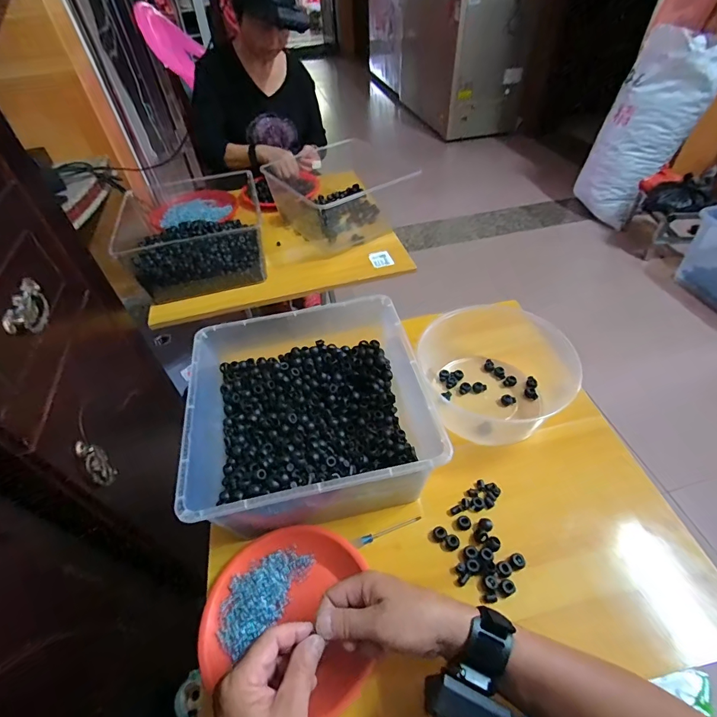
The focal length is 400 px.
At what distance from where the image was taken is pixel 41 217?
54.8cm

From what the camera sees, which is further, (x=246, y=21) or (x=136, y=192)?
(x=136, y=192)

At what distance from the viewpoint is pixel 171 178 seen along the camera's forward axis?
2125mm

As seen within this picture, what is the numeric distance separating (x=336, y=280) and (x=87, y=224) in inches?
31.37

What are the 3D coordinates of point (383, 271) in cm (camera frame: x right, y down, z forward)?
(5.9, -20.1, 92.5)

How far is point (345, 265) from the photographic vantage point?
91.8 centimetres

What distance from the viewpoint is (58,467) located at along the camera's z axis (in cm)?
48.2

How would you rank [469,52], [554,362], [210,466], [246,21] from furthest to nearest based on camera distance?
[469,52] → [246,21] → [554,362] → [210,466]

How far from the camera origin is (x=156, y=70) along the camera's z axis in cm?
180.3

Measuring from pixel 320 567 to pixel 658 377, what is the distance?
5.020ft

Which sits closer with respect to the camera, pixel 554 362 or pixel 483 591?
pixel 483 591

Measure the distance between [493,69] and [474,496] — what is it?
2340 millimetres

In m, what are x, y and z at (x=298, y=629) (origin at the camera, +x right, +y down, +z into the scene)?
(-0.054, 0.248, 0.359)

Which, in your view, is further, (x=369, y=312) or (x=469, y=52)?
(x=469, y=52)

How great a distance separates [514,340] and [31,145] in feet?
4.637

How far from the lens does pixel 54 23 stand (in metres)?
1.022

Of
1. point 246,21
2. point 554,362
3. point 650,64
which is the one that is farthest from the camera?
point 650,64

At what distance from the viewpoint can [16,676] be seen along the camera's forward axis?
0.427 metres

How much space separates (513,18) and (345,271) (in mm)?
1855

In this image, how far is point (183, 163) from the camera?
2098mm

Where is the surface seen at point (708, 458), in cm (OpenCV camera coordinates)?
(119.0, 34.2, 133.1)

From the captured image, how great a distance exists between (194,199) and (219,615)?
3.580 feet

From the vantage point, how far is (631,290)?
1495 mm
